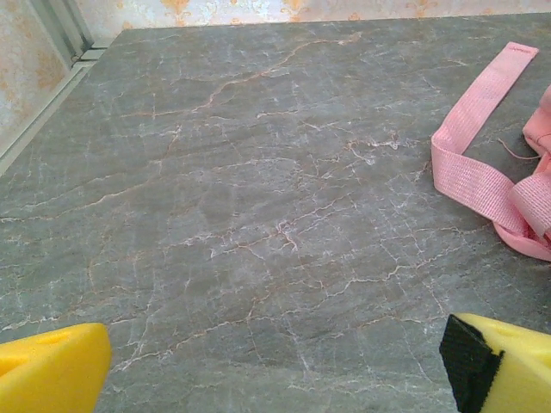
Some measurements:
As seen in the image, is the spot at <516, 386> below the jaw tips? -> yes
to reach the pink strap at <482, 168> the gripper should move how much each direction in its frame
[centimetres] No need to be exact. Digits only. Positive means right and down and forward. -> 12, -1, 11
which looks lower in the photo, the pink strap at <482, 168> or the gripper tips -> the gripper tips
